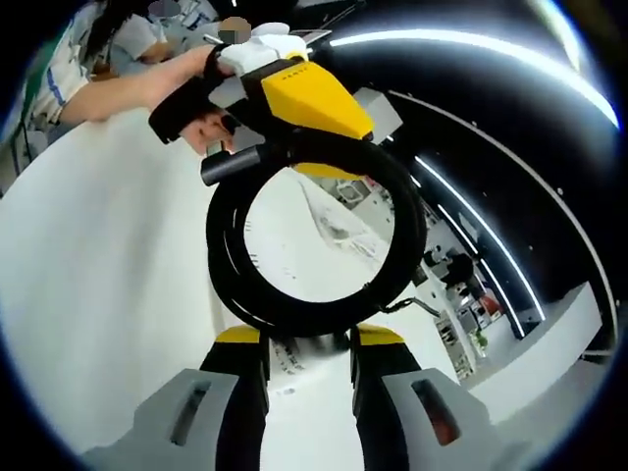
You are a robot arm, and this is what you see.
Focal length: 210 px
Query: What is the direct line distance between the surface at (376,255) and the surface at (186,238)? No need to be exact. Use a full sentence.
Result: The distance from the surface at (376,255) to the surface at (186,238) is 51 centimeters.
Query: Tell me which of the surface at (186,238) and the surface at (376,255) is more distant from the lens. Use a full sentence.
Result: Comparing the surface at (376,255) and the surface at (186,238), the more distant object is the surface at (376,255).
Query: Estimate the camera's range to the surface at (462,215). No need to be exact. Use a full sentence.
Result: From the lens, the surface at (462,215) is about 386 centimeters away.
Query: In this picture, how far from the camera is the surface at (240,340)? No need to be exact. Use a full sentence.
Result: From where the picture was taken, the surface at (240,340) is about 8 centimeters away.
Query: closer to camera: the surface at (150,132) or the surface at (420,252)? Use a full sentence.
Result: Between the surface at (150,132) and the surface at (420,252), the lens is nearest to the surface at (420,252).
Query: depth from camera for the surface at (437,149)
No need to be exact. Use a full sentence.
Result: Measured from the camera, the surface at (437,149) is 367 centimeters away.
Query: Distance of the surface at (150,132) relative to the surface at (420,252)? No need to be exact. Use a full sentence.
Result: The segment joining the surface at (420,252) and the surface at (150,132) has a length of 36 centimeters.
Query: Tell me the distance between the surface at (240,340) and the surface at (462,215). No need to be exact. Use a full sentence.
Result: The actual distance between the surface at (240,340) and the surface at (462,215) is close to 519 centimeters.
